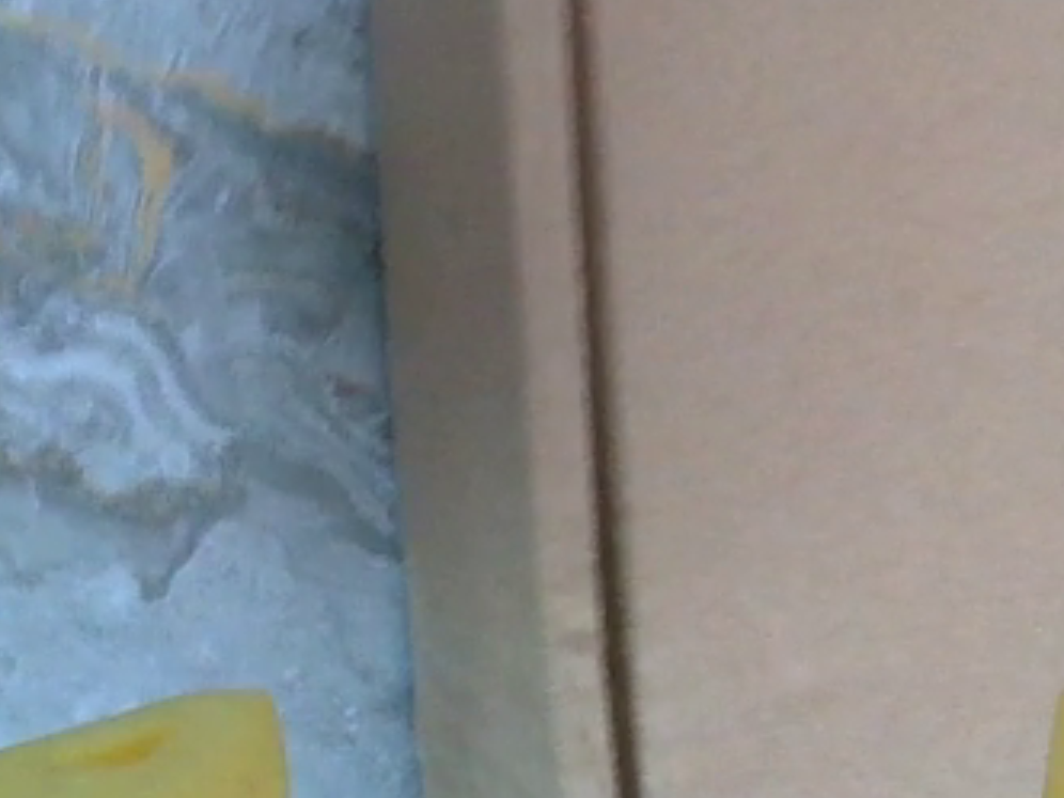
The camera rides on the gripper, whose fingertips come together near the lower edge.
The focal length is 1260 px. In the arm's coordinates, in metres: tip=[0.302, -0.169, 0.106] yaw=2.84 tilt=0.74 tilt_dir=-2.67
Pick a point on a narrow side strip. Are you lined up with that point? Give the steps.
Narrow side strip: at (488, 479)
Where the gripper would land, going straight down: (291, 568)
Error right in the picture ≈ 0.012 m
Error up in the picture ≈ 0.015 m
Picture right, in the arm's axes = (cos(yaw), sin(yaw)) = (cos(2.84), sin(2.84)) = (-0.955, 0.297)
Picture up, in the arm's axes = (-sin(yaw), cos(yaw)) = (-0.297, -0.955)
Move = error right × picture right + error up × picture up = 0.012 × (-0.955, 0.297) + 0.015 × (-0.297, -0.955) = (-0.016, -0.011) m
New position = tip + move = (0.302, -0.169) + (-0.016, -0.011) = (0.286, -0.180) m
Distance to move = √((-0.016)² + (-0.011)²) = 0.019 m
Lined up (within 0.02 m)? 0.019 < 0.02, so yes
